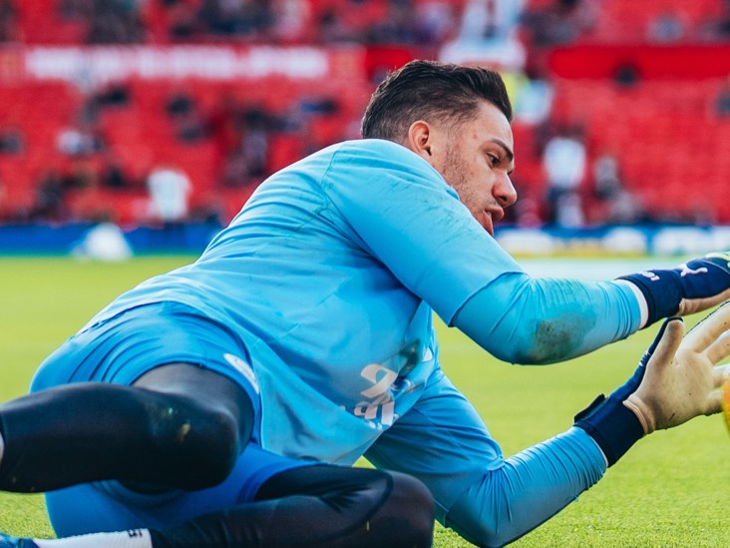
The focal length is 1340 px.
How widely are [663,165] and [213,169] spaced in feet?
31.2

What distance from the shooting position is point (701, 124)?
28.1m

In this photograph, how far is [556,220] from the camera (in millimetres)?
25898

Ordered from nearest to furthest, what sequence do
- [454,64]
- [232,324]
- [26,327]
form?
1. [232,324]
2. [454,64]
3. [26,327]

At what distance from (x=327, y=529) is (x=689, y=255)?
2064cm

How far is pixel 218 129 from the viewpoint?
29188 millimetres

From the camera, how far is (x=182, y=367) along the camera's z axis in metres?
2.84

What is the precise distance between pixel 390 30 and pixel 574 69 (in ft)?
13.9

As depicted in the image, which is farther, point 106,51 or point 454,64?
point 106,51

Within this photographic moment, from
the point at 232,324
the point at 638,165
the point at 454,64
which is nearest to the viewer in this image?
the point at 232,324

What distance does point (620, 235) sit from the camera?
23.1m

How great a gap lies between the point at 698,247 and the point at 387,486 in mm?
20792

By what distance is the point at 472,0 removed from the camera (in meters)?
29.8

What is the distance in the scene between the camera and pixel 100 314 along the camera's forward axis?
126 inches

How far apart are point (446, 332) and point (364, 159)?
29.6ft

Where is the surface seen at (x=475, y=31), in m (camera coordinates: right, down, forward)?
(2.39, -5.26, 29.03)

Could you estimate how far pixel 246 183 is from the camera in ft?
91.2

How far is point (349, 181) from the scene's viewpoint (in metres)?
3.19

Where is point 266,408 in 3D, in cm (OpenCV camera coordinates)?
(-22, 30, 304)

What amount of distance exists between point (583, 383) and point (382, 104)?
192 inches

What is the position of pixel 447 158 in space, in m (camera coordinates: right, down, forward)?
(0.21, -0.30, 3.46)

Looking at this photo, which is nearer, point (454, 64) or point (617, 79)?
point (454, 64)

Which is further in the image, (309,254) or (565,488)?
(565,488)
